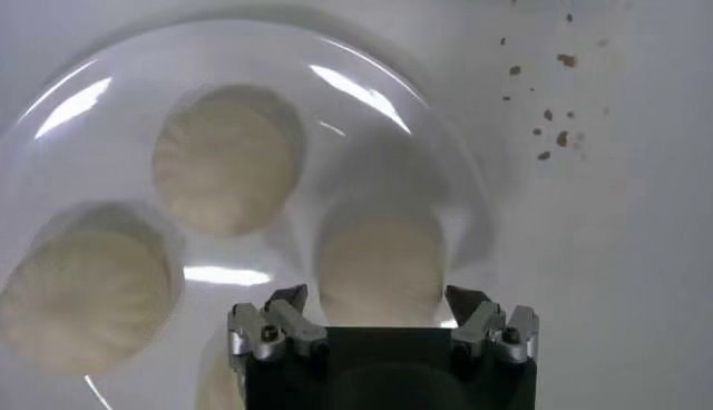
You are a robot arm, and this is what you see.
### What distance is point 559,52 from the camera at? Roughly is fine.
Approximately 25 cm

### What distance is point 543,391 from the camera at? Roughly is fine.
Approximately 27 cm

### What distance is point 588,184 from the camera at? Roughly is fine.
Approximately 26 cm

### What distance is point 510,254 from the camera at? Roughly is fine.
Approximately 26 cm

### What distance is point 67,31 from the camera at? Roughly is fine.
Approximately 22 cm

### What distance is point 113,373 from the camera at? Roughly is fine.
Approximately 23 cm

